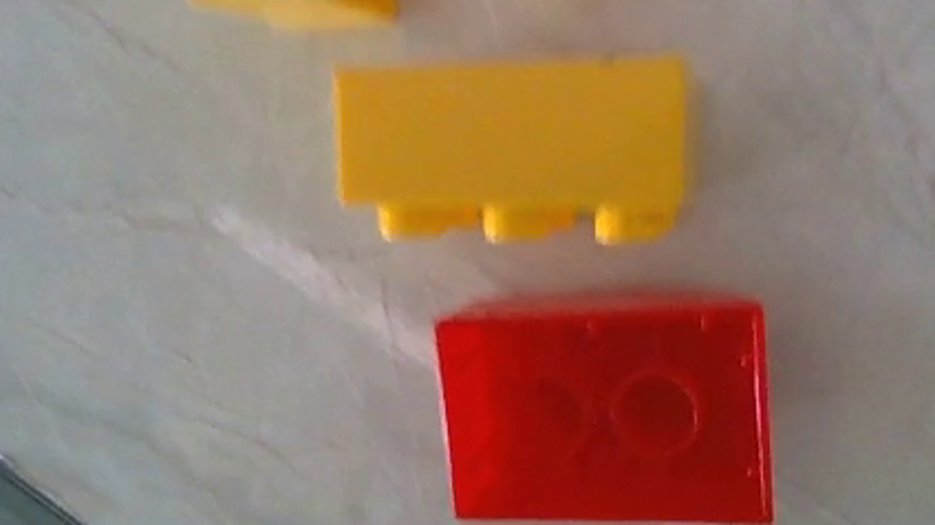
At full length, the yellow brick at 510,144 measures close to 0.05 m.
The camera sees the red brick at 609,413 at a depth of 0.13 m.
